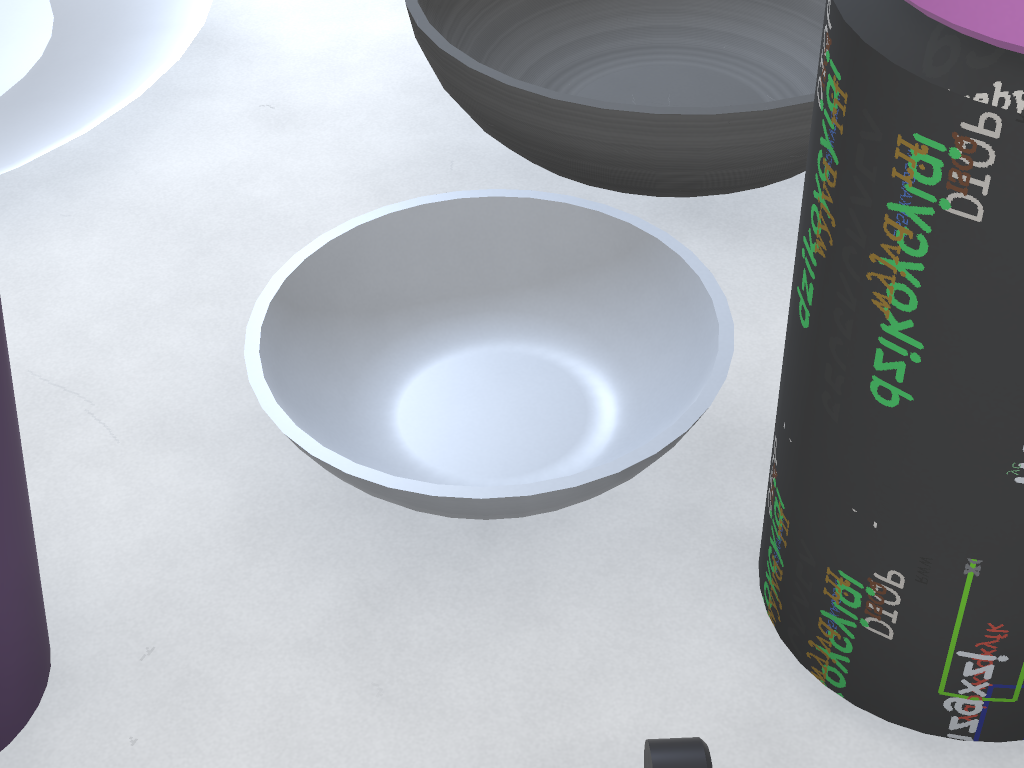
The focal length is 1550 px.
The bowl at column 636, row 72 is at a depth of 0.434 meters.
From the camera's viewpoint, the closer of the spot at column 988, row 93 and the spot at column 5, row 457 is the spot at column 988, row 93.
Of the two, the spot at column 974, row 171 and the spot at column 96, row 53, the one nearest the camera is the spot at column 974, row 171.
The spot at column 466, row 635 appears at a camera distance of 0.287 meters.
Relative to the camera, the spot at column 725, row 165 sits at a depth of 0.352 meters.
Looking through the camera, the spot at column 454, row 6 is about 0.416 meters away.
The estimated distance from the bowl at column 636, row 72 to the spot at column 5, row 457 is 0.245 meters.
